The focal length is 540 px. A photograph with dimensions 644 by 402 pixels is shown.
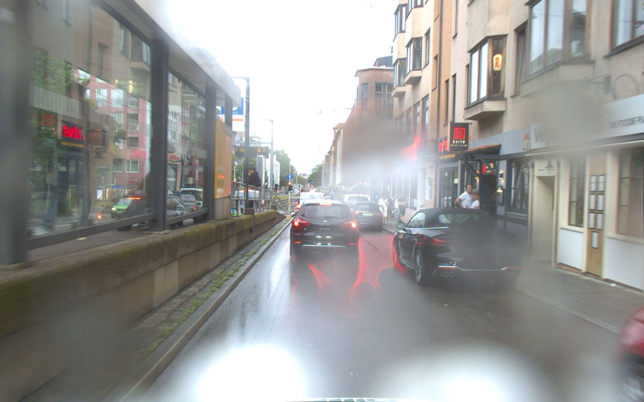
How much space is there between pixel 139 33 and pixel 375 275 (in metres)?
6.75

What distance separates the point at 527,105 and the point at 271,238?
9338 mm

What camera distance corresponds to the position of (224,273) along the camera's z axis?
1034 cm

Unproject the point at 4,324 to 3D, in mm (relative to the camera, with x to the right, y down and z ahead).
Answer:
(-1910, 715, 3201)

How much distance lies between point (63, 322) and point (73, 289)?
0.92 ft

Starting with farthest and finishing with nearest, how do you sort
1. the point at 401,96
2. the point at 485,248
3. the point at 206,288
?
the point at 401,96 → the point at 485,248 → the point at 206,288

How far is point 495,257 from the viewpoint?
30.8 ft

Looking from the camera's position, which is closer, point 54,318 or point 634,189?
point 54,318

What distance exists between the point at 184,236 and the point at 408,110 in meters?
27.4

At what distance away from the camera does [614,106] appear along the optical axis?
10256mm

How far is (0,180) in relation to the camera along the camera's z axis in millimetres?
3500

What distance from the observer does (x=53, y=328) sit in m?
3.95

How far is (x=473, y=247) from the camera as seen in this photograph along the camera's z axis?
9.32 m

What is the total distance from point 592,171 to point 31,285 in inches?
419

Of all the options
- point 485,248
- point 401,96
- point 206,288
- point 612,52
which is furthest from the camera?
point 401,96

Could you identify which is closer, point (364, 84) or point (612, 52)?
point (612, 52)

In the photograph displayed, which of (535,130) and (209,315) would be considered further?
(535,130)

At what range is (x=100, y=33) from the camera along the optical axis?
6814 millimetres

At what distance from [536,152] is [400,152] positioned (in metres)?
23.2

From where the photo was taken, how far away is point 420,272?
32.6 feet

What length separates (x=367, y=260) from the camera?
13.2 metres

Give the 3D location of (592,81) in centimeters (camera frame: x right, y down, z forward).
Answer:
(547, -228, 1119)

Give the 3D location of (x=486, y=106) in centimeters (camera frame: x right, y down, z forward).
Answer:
(483, -263, 1642)
